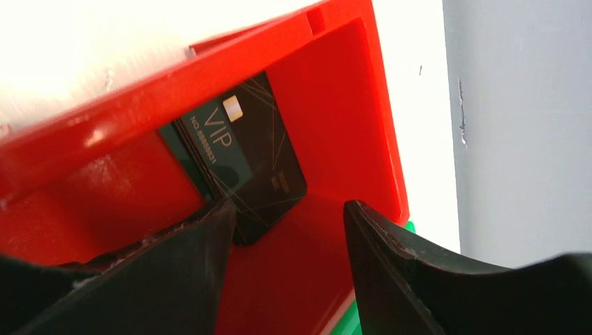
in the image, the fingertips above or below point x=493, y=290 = Above
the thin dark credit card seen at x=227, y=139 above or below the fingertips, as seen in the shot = Above
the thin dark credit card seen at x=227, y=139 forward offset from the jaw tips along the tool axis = 2.7 centimetres
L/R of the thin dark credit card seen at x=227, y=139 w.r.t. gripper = Left
